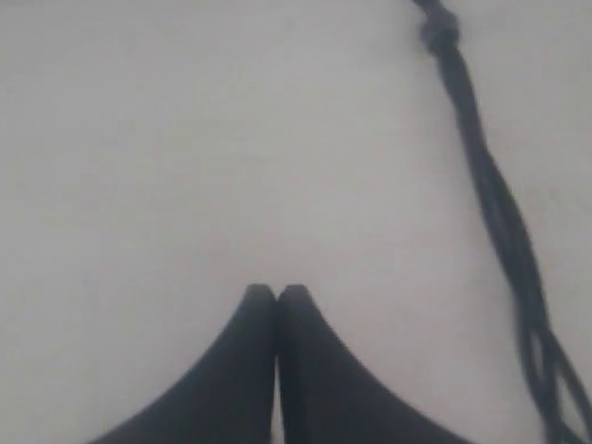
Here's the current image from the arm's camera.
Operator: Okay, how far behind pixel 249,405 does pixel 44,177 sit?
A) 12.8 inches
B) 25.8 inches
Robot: A
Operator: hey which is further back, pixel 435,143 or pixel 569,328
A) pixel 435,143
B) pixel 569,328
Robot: A
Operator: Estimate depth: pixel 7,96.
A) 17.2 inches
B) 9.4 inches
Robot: A
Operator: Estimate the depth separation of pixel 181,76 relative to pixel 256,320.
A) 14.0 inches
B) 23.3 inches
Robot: A
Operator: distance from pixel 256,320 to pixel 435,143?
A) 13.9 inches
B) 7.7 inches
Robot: A
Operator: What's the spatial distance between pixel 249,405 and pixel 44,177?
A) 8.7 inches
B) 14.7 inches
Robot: B
